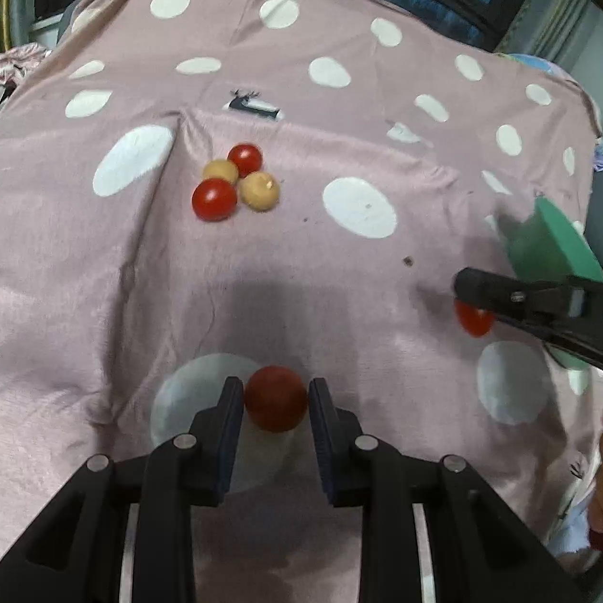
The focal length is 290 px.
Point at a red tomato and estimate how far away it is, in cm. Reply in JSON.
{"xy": [275, 407], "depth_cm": 11.5}
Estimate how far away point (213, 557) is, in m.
0.09
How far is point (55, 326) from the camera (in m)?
0.12
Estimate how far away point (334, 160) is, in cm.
23.4
